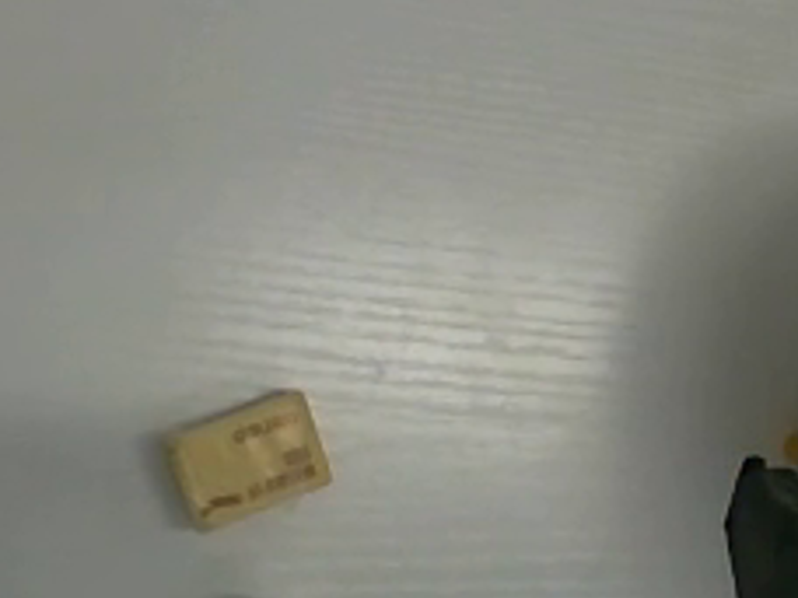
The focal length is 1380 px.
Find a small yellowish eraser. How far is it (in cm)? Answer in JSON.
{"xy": [239, 463], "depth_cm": 30.2}
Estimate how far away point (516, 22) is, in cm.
32.9
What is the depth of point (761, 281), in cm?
34.3
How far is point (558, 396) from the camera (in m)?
0.330
